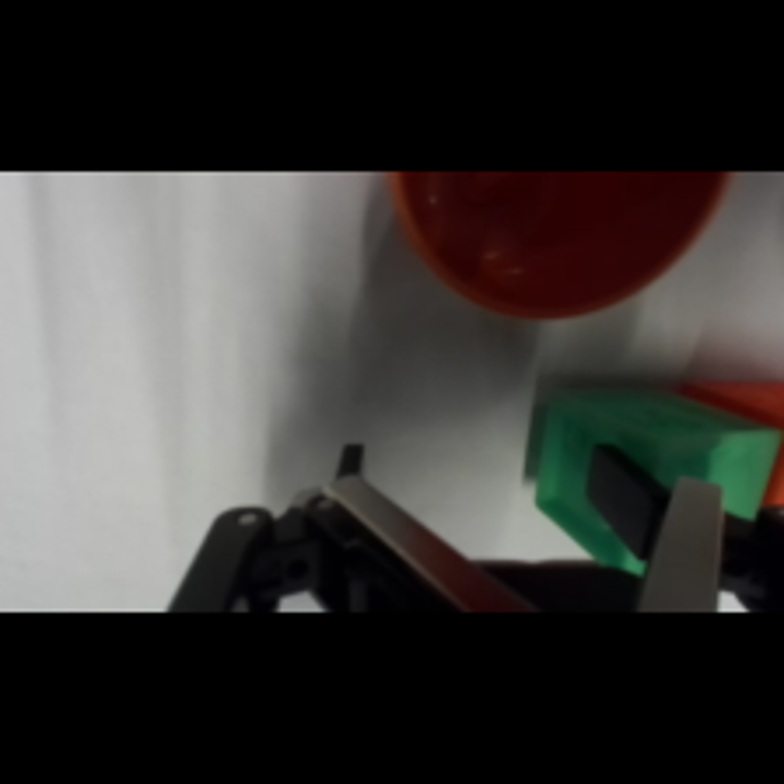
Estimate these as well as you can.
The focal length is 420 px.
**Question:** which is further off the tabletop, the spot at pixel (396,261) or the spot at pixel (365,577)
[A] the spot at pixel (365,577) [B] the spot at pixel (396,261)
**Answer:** [A]

